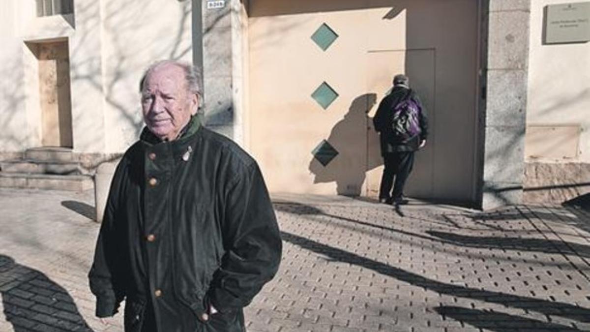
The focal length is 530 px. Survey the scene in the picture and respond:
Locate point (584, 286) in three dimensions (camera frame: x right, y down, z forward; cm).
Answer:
(242, 100, 440)

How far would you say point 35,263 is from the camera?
5.23 meters

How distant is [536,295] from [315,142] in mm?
4738

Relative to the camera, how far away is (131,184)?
225 cm

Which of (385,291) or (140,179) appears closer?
(140,179)

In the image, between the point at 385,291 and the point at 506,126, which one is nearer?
the point at 385,291

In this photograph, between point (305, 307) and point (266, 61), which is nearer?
point (305, 307)

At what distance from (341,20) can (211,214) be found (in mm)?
6502

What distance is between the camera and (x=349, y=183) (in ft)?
27.5

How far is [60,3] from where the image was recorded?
32.3 feet

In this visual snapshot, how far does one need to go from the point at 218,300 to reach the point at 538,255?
13.6ft

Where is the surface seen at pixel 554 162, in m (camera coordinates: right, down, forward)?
(3.56, -0.05, 7.23)

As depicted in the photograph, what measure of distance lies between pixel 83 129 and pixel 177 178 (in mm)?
7988

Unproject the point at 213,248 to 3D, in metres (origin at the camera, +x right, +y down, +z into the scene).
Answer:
(-0.34, 0.34, 2.17)

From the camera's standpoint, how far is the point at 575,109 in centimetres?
713

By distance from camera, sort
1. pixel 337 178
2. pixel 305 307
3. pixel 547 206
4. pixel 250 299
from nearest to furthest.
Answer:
1. pixel 250 299
2. pixel 305 307
3. pixel 547 206
4. pixel 337 178

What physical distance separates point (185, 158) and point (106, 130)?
25.5ft

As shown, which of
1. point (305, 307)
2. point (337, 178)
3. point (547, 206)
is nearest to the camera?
point (305, 307)

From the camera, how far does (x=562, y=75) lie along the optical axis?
23.3ft

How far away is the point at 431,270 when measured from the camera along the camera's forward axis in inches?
195

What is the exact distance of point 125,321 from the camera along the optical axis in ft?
7.55

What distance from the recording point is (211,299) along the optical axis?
212 centimetres

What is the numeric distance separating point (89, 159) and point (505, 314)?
7695mm
